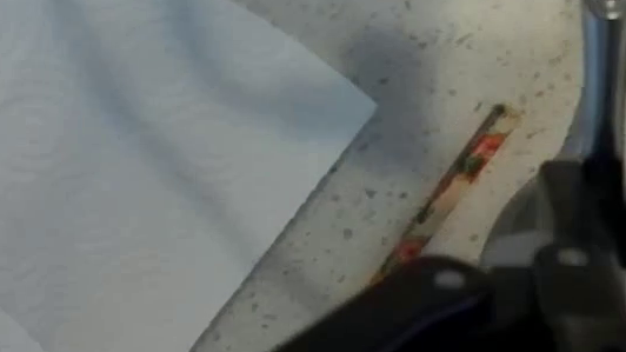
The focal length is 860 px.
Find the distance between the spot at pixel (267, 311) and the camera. The z-distance from the camera to the spot at pixel (267, 311) is 30.4 cm.
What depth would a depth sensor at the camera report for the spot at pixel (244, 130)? The z-distance from the camera to the spot at pixel (244, 130) is 26.8 cm.
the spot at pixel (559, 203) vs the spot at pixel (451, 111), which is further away Given the spot at pixel (559, 203) and the spot at pixel (451, 111), the farther one from the lens is the spot at pixel (451, 111).
